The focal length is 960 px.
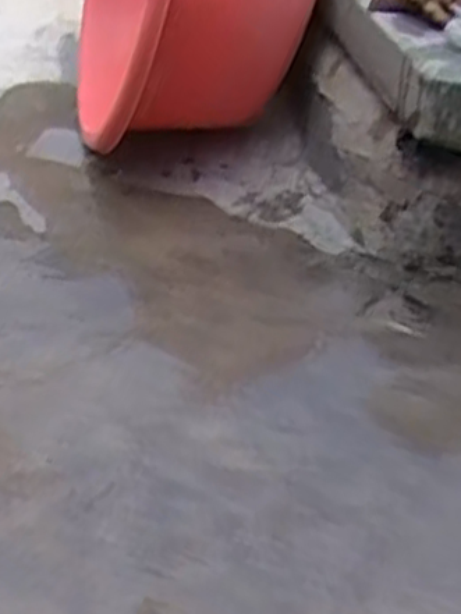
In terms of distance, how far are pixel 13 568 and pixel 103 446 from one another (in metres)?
0.16

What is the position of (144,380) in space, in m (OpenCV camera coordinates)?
(-0.093, 0.080, 1.035)

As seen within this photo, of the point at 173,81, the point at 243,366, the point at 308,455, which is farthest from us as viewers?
the point at 173,81

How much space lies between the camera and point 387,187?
1.12 meters

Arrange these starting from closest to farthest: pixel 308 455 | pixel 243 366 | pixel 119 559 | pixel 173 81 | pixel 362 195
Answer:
pixel 119 559 → pixel 308 455 → pixel 243 366 → pixel 362 195 → pixel 173 81

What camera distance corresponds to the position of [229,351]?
1.08 metres

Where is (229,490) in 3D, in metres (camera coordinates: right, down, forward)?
(-0.002, 0.176, 0.926)

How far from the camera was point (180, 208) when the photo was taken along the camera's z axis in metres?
1.30

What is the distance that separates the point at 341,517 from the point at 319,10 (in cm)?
66.2

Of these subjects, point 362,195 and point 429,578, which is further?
point 362,195

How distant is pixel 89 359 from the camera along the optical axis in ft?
3.46

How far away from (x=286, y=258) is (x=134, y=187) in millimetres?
271

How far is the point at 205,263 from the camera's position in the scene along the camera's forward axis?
1183 mm

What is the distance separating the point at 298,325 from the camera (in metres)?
1.11

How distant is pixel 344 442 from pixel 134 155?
582 mm

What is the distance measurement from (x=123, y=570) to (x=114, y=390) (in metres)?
0.23

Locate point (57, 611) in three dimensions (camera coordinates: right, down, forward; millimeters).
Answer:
(-148, 262, 819)

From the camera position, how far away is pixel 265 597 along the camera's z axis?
83.4cm

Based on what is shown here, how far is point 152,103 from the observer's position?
1383 mm

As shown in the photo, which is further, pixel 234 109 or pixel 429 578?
pixel 234 109

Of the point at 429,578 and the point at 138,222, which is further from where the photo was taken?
the point at 138,222

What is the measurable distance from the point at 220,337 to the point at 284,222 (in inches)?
9.71

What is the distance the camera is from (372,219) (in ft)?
3.82
